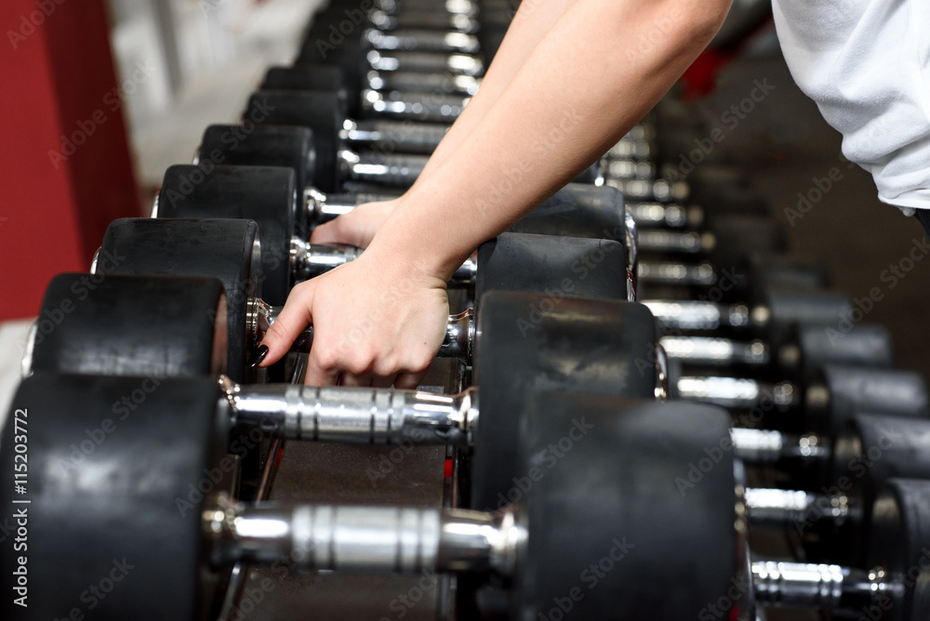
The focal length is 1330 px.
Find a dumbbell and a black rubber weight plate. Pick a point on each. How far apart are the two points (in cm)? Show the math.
Dumbbell: at (363, 414), depth ≈ 67.8 cm
Black rubber weight plate: at (549, 364), depth ≈ 66.1 cm
Gap in the image plane ≈ 9.7 cm
Depth gap = 67.8 − 66.1 = 1.7 cm
Distance = √(gap in the image plane² + depth gap²) = √(9.7² + 1.7²) = 9.8 cm
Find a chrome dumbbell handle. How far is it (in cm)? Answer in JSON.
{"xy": [365, 536], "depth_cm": 61.1}
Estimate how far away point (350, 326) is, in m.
0.749
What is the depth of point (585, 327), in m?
0.669
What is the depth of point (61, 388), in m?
0.614
